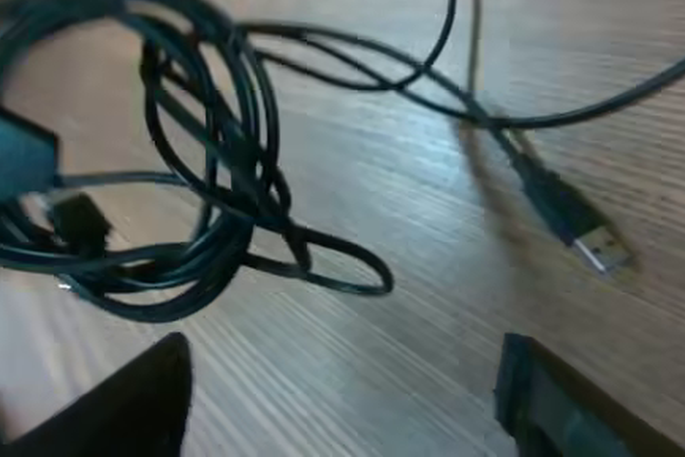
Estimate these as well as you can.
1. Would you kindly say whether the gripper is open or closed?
It is open.
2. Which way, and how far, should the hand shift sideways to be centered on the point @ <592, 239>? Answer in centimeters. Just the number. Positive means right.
8.1
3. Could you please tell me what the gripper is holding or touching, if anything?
The gripper does not appear to be holding anything.
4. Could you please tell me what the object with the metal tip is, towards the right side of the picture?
A USB plug
